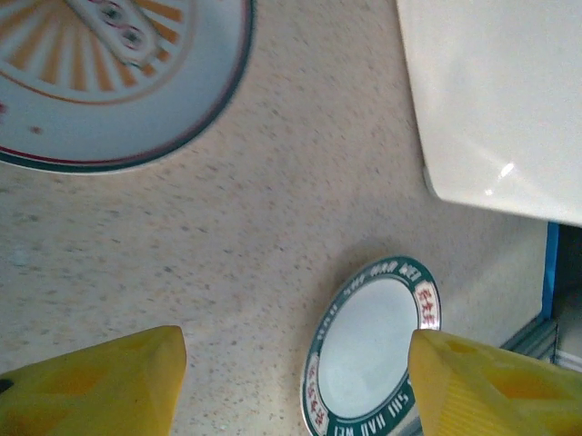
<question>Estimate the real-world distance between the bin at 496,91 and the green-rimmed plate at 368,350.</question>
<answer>That's roughly 240mm.</answer>
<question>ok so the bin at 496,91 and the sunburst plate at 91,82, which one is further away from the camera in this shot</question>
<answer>That would be the bin.</answer>
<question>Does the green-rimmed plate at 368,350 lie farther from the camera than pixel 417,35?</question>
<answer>yes</answer>
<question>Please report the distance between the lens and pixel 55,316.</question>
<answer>Roughly 180mm from the viewpoint.</answer>
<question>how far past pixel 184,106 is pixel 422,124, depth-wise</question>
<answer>Pixel 422,124 is farther by 121mm.</answer>
